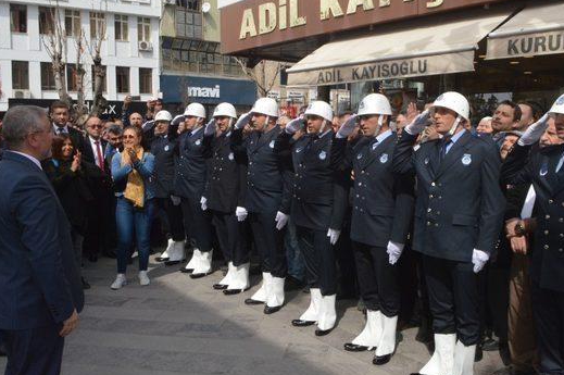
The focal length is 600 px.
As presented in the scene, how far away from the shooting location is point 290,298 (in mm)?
7105

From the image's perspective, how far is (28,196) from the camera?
3074 millimetres

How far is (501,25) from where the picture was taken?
290 inches

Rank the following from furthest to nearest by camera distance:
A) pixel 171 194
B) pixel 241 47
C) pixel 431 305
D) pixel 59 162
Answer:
pixel 241 47 > pixel 171 194 > pixel 59 162 > pixel 431 305

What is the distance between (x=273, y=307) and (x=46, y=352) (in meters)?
3.56

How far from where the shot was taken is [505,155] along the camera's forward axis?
4.80 m

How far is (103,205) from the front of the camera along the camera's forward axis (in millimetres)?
9208

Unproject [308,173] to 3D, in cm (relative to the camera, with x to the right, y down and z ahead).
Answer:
(26, -14, 593)

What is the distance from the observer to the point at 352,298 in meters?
7.08

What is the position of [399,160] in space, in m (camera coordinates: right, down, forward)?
(0.93, -0.22, 4.77)

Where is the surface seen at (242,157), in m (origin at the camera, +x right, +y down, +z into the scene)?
(-0.47, -0.37, 7.28)

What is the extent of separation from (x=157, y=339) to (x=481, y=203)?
3.31 meters

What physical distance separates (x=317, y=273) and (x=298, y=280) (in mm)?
1663

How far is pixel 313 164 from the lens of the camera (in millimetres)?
5879

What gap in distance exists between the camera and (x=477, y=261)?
4.09 metres

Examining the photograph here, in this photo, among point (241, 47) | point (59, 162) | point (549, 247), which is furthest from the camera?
point (241, 47)

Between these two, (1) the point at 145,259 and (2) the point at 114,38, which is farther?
(2) the point at 114,38

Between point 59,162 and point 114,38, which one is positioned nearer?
point 59,162

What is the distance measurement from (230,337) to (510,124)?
10.7 ft

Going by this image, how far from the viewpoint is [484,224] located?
414cm

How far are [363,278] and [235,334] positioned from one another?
1.43 metres

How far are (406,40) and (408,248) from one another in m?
3.93

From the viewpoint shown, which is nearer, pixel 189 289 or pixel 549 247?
pixel 549 247
